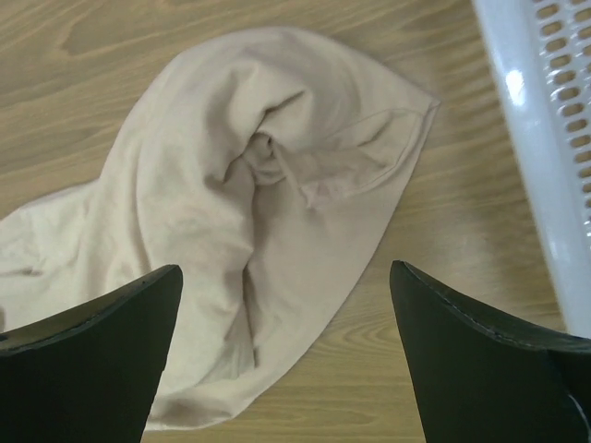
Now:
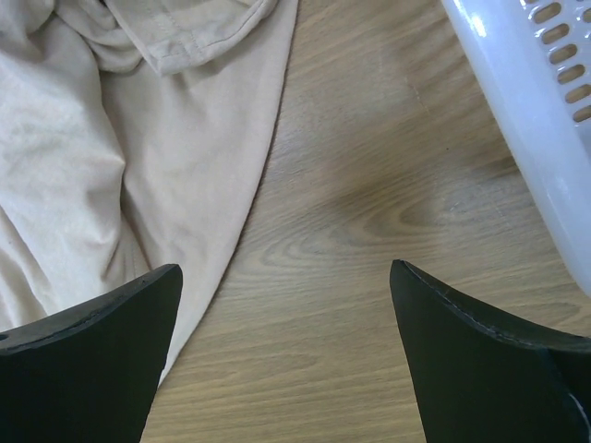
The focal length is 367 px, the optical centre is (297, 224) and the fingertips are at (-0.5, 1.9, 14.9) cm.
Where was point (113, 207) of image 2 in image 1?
[239, 283]
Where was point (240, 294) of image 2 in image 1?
[320, 359]
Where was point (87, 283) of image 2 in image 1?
[207, 338]
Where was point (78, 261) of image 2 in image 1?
[204, 320]
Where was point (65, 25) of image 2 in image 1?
[242, 160]
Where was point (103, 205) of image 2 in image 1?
[233, 282]
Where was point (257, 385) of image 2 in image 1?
[317, 430]
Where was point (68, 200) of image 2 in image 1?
[209, 275]
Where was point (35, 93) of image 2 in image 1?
[209, 203]
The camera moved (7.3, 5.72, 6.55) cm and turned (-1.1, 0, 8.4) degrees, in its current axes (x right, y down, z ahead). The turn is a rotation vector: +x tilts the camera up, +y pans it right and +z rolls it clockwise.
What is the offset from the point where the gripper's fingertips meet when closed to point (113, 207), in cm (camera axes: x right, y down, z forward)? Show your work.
Same point in image 1: (239, 283)
Lens distortion: small
Corrected for the turn = (239, 283) rotated by (1.1, 0, -8.4) degrees = (248, 284)
Parallax in x = 248 − 113 = 135 px
Pixels from centre = 248 − 297 = -49 px
Depth = (focal length × move right − pixels from centre × move ahead) / parallax = (367 × 7.3 − (-49) × 6.55) / 135 = (2679.1 − (-320.95)) / 135 = 3000.05 / 135 = 22.2 cm
Right of the camera ≈ -11.3 cm
Down from the camera ≈ -1.0 cm
From the fingertips = (right, down, depth) − fingertips = (-11.3, -1.0, 22.2) − (-0.5, 1.9, 14.9) = (-10.8, -2.9, 7.3) cm
Between the fingers? no
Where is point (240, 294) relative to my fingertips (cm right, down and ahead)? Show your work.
Same point in image 1: (320, 359)
Lens distortion: small
Corrected for the turn = (320, 359) rotated by (1.1, 0, -8.4) degrees = (339, 346)
Parallax in x = 339 − 240 = 99 px
Pixels from centre = 339 − 297 = 42 px
Depth = (focal length × move right − pixels from centre × move ahead) / parallax = (367 × 7.3 − 42 × 6.55) / 99 = (2679.1 − 275.1) / 99 = 2404 / 99 = 24.3 cm
Right of the camera = (x − centre x) × depth / focal length = (240 − 297) × 24.3 / 367 = -3.8 cm
Down from the camera = (y − centre y) × depth / focal length = (294 − 224) × 24.3 / 367 = 4.6 cm
From the fingertips = (right, down, depth) − fingertips = (-3.8, 4.6, 24.3) − (-0.5, 1.9, 14.9) = (-3.3, 2.7, 9.4) cm
Between the fingers? no
